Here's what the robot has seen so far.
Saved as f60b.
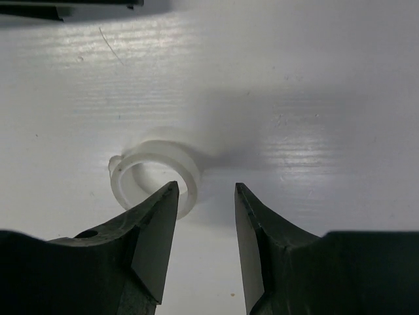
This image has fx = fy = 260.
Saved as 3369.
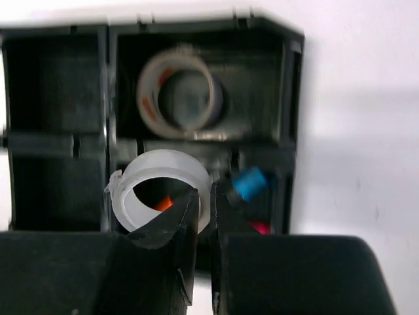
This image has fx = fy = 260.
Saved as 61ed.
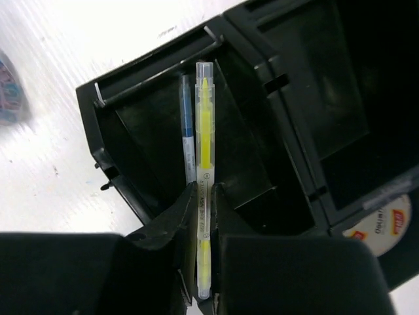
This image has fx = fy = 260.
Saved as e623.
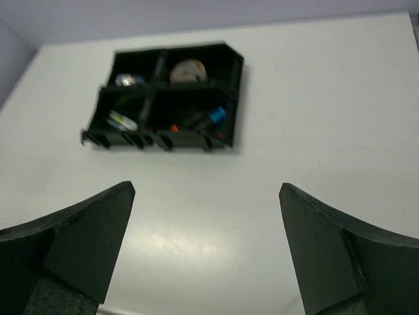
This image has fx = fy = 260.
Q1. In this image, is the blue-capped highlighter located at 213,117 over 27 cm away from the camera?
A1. yes

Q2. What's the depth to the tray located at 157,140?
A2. 51.8 cm

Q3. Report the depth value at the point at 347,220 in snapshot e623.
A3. 9.1 cm

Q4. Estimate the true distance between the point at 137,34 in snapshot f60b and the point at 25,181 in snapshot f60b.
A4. 13.3 cm

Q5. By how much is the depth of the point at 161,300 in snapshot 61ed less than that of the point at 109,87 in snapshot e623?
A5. 51.0 cm

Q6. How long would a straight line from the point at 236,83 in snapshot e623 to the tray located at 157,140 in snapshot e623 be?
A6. 20.8 cm

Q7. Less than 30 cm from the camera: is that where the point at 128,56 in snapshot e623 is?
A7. no

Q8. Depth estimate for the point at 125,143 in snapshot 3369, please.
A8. 24.5 cm

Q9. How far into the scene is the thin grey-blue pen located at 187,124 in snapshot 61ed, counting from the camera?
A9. 22.5 cm

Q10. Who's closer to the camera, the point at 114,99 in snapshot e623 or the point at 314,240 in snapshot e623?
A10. the point at 314,240 in snapshot e623

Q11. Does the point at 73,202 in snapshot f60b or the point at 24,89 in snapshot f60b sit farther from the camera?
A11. the point at 73,202 in snapshot f60b

